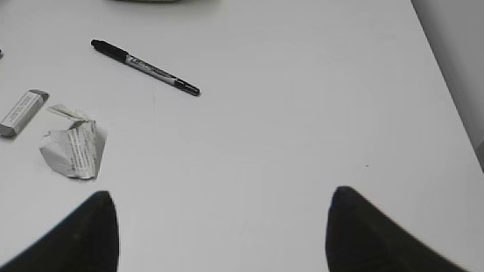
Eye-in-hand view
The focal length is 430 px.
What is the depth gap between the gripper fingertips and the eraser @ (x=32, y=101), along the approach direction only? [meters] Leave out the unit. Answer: 0.301
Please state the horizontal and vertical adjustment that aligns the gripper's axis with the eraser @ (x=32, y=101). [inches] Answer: left: 7.2; down: 2.8
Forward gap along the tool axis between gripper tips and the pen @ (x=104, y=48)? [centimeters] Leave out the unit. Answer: 37.5
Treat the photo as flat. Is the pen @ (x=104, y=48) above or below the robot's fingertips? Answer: Above
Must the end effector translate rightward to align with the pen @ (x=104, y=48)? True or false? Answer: False
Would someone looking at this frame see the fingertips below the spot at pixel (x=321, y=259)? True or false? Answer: False
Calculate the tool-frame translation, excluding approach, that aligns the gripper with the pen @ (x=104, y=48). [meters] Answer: left: 0.126; down: 0.038
